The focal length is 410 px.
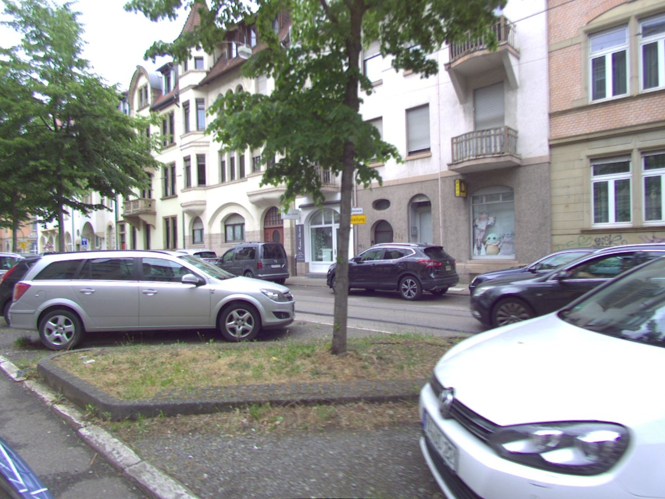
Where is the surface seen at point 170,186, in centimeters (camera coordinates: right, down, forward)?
(-1194, -450, 3054)

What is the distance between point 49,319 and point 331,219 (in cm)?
1443

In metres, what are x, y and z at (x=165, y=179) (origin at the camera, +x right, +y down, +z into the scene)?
(-12.61, -5.12, 31.34)

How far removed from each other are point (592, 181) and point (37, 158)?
15800 millimetres

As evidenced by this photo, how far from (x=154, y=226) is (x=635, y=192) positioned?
98.9 ft

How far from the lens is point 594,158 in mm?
12504

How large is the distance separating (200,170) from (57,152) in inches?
762

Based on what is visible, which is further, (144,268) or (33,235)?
(33,235)

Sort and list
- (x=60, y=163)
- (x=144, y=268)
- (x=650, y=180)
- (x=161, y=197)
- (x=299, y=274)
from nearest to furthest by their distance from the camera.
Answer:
1. (x=144, y=268)
2. (x=60, y=163)
3. (x=650, y=180)
4. (x=299, y=274)
5. (x=161, y=197)

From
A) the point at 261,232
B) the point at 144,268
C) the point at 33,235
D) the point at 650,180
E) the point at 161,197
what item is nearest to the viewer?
the point at 144,268

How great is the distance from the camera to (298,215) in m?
20.6

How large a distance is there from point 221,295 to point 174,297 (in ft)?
2.31

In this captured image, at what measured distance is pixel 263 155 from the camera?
375 centimetres

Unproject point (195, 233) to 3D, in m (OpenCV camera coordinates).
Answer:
(-9.44, -1.06, 28.53)

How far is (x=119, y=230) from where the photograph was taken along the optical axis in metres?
37.0

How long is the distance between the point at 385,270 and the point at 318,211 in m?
8.93

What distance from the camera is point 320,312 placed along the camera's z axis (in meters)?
9.71

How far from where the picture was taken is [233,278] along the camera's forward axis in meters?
6.63

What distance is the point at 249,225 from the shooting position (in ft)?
78.4

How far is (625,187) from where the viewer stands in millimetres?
12233

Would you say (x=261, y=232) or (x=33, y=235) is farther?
(x=33, y=235)

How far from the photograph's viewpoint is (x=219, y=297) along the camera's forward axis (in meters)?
6.36

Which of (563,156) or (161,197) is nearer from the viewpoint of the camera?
(563,156)
